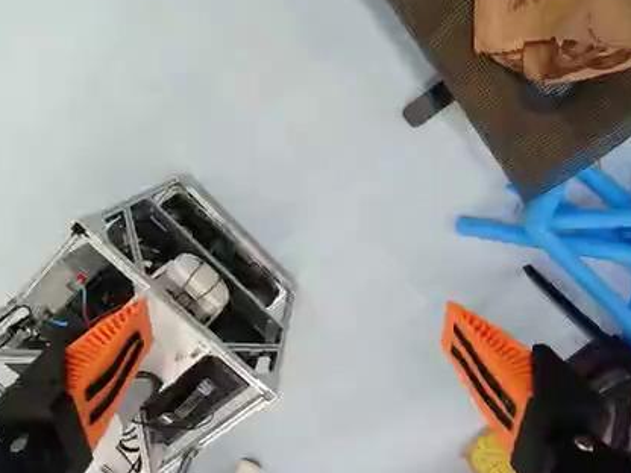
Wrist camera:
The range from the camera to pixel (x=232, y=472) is 1659 mm.
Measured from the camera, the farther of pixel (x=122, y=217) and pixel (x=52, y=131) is pixel (x=52, y=131).
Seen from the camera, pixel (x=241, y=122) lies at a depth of 1147 mm.
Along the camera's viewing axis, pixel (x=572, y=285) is 1265 mm out.
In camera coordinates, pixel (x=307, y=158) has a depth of 1173 mm.
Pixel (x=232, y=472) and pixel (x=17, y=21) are 1944 mm apart.
